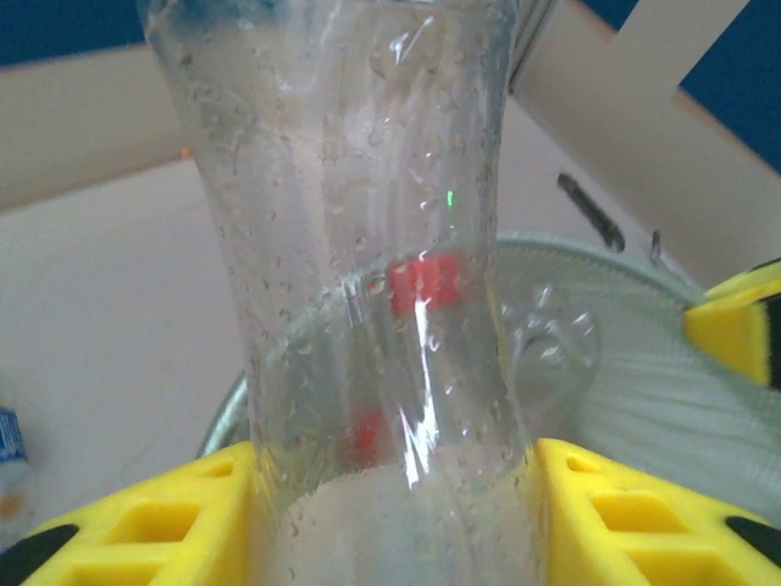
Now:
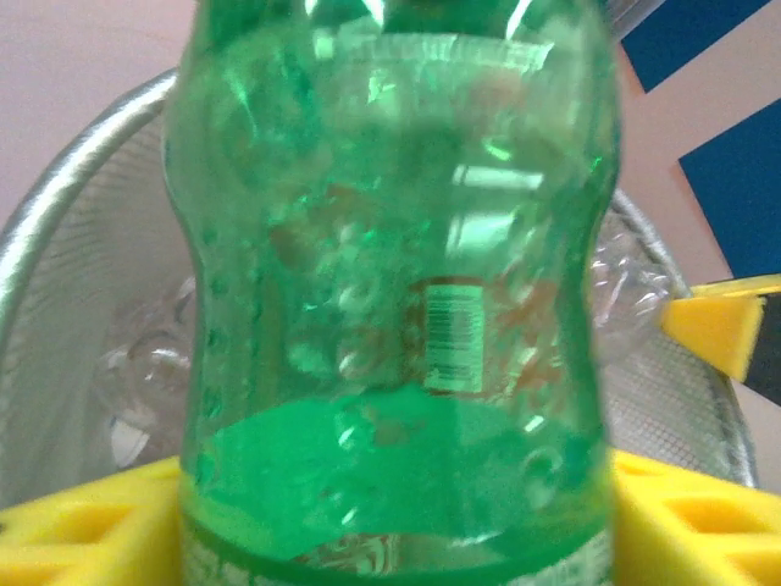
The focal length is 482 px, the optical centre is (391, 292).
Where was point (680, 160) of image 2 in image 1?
[680, 85]
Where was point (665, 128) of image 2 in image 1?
[651, 59]
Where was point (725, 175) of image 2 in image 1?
[736, 83]
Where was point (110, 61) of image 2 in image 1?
[118, 268]
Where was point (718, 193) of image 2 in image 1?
[735, 104]
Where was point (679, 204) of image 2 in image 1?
[698, 129]
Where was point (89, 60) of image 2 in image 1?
[102, 276]
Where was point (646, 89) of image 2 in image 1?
[614, 28]
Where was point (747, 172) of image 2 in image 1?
[759, 71]
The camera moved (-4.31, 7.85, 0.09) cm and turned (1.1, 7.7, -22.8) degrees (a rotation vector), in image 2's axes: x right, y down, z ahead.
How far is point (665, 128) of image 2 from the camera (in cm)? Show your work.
Match in image 1: (651, 59)
Lens distortion: small
Without the rotation = (651, 59) rotated by (-1.1, -7.7, 22.8) degrees = (634, 183)
Disparity in y = 183 − 128 = 55 px
Pixels from centre = 183 − 292 = -109 px
Depth = (focal length × move down − pixels from centre × move ahead) / disparity = (482 × 7.85 − (-109) × 0.09) / 55 = (3783.7 − (-9.81)) / 55 = 3793.51 / 55 = 69.0 cm
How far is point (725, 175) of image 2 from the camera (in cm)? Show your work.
Match in image 1: (736, 83)
Lens distortion: small
Without the rotation = (736, 83) rotated by (-1.1, -7.7, 22.8) degrees = (691, 235)
Disparity in y = 235 − 175 = 60 px
Pixels from centre = 235 − 292 = -57 px
Depth = (focal length × move down − pixels from centre × move ahead) / disparity = (482 × 7.85 − (-57) × 0.09) / 60 = (3783.7 − (-5.13)) / 60 = 3788.83 / 60 = 63.1 cm
